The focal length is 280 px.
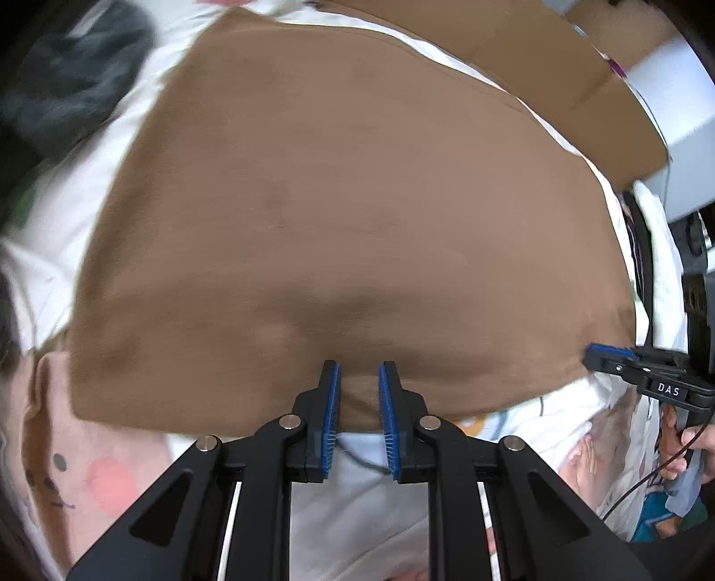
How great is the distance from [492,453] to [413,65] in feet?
1.246

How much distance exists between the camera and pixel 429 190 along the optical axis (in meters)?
0.192

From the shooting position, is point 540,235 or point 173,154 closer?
point 173,154

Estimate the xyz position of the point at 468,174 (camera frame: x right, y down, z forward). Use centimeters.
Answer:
(9.3, -11.1, 21.3)

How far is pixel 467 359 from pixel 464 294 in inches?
1.75

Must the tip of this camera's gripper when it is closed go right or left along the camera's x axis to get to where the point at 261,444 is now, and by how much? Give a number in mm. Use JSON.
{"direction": "left", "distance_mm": 28}

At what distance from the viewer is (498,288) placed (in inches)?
7.79

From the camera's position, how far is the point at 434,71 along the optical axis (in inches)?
10.06

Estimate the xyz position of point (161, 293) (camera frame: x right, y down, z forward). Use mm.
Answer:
(-101, -3, 111)

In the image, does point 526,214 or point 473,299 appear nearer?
point 473,299

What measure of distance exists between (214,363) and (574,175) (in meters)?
0.510

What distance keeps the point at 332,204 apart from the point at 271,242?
4.7 centimetres

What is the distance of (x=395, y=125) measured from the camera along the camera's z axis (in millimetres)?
199

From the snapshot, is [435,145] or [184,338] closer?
[184,338]

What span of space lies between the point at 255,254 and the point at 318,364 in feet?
0.213

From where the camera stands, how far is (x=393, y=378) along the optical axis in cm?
10.9

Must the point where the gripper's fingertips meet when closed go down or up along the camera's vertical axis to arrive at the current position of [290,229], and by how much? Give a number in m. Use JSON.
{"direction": "up", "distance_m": 0.074}

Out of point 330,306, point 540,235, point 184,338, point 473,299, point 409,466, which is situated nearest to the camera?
point 409,466

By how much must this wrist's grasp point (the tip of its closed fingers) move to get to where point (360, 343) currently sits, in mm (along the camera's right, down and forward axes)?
(-1, -12, 14)

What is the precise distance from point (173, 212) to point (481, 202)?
22.9 centimetres

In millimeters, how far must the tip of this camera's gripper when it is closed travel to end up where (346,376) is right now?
9

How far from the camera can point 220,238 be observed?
13.0 cm

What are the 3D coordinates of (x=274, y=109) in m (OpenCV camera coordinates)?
(-0.067, -0.145, 0.165)

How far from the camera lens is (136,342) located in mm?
101

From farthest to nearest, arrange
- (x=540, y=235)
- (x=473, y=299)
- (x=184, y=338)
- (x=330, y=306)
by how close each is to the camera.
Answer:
(x=540, y=235)
(x=473, y=299)
(x=330, y=306)
(x=184, y=338)

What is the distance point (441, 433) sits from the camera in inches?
2.93

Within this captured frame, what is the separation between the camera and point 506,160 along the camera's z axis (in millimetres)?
241
